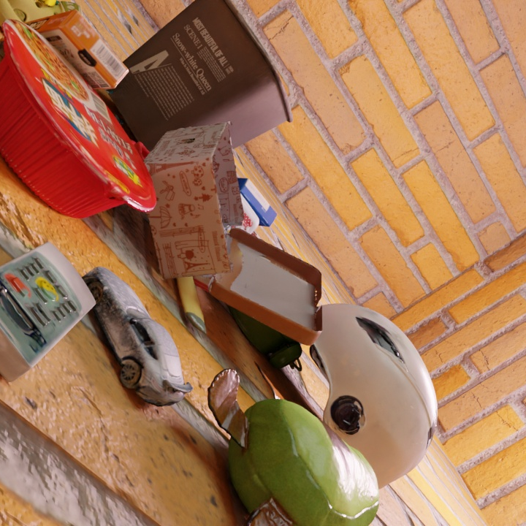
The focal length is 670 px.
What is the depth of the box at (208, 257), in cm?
76.3
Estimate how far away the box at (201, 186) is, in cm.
90.2
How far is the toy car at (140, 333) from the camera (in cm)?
49.9
